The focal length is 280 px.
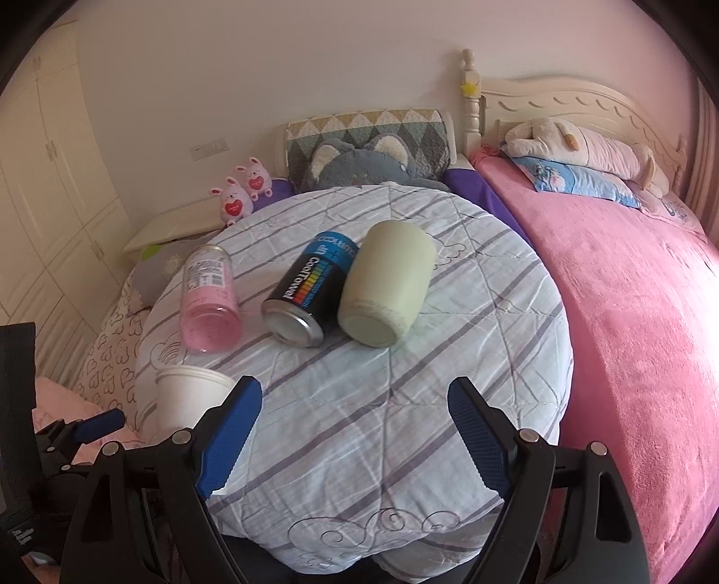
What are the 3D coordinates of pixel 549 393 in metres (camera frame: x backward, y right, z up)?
(-0.188, 0.168, -0.074)

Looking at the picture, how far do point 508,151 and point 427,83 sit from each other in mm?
454

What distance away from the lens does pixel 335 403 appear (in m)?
0.217

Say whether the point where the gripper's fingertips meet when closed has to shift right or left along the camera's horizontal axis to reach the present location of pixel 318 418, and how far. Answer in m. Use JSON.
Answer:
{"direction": "left", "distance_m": 0.029}

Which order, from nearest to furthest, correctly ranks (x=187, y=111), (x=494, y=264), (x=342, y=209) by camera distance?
(x=494, y=264) < (x=342, y=209) < (x=187, y=111)

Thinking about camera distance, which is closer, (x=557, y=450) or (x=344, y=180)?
(x=557, y=450)

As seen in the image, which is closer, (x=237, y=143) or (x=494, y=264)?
(x=494, y=264)

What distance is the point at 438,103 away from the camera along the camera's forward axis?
0.939m

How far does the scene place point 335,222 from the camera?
1.383ft

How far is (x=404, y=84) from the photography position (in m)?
0.897

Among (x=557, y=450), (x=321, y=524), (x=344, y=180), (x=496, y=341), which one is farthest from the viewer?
(x=344, y=180)

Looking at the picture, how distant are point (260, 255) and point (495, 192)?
818 millimetres

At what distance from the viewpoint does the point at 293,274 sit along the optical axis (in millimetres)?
248

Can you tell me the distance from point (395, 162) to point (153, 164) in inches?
57.68

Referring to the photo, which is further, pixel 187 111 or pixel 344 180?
pixel 187 111

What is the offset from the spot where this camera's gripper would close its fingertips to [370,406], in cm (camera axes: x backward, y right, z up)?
(-8.1, 1.2, -4.1)

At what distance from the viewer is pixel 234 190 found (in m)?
0.756

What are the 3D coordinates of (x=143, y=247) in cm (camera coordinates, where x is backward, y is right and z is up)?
(-117.8, -115.8, 33.4)

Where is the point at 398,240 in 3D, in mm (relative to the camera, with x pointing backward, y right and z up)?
(-244, 40, 61)

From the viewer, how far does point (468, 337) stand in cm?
23.9

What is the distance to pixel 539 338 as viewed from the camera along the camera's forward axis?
0.222m

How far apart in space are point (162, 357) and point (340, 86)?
1240 mm

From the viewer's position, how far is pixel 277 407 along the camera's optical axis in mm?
219

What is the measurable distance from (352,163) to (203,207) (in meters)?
0.939

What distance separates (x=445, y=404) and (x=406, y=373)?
43mm

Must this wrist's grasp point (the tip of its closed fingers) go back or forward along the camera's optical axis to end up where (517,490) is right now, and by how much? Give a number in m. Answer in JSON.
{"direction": "back", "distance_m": 0.080}

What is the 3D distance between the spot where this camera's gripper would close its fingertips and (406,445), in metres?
0.090
